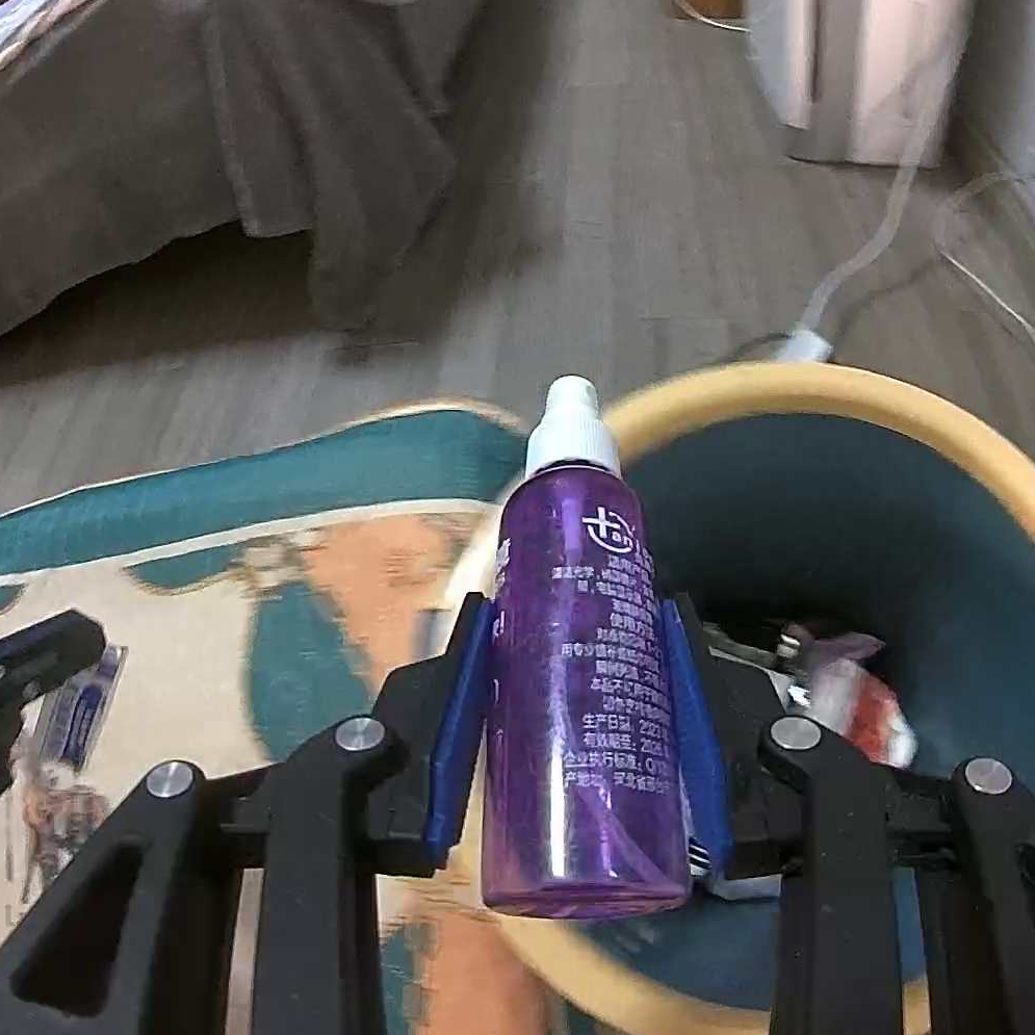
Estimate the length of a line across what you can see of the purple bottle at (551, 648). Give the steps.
Real span ≈ 2.8 cm
Endpoints: (492, 652), (658, 643)
Span in pixels = √((658 − 492)² + (652 − 643)²) = 166 px
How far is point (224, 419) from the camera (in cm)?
66.4
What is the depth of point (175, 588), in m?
0.272
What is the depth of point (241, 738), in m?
0.230
